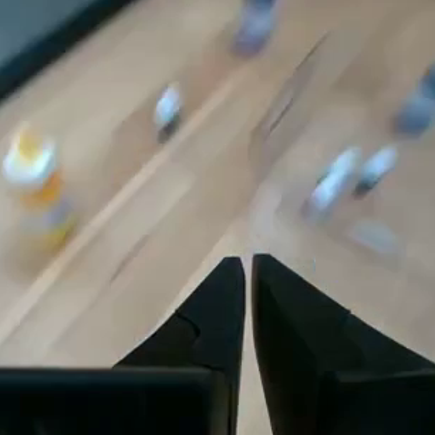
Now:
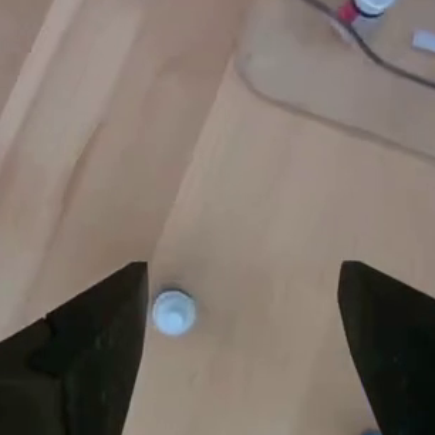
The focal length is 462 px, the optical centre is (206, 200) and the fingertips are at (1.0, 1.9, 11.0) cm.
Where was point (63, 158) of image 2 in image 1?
[123, 247]
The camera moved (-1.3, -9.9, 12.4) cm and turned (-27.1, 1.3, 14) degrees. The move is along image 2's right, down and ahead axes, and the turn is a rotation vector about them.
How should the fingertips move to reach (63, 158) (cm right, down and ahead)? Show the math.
Same point in image 1: (123, 247)
Lens distortion: small
With the camera's turn undone = (123, 247) rotated by (27.1, -1.3, -14) degrees = (94, 44)
Disparity in y = 44 - 158 = -114 px
Pixels from centre = 44 - 200 = -156 px
Depth = (focal length × move down - pixels from centre × move ahead) / disparity = (462 × (-9.9) - (-156) × 12.4) / (-114) = (-4573.8 - (-1934.4)) / (-114) = -2639.4 / (-114) = 23.2 cm
Right of the camera = (x - centre x) × depth / focal length = (63 - 206) × 23.2 / 462 = -7.2 cm
Down from the camera = (y - centre y) × depth / focal length = (158 - 200) × 23.2 / 462 = -2.1 cm
Offset = (right, down, depth) - fingertips = (-7.2, -2.1, 23.2) - (1.0, 1.9, 11.0) = (-8.2, -4.0, 12.2) cm
Would the fingertips close on that exact spot? no
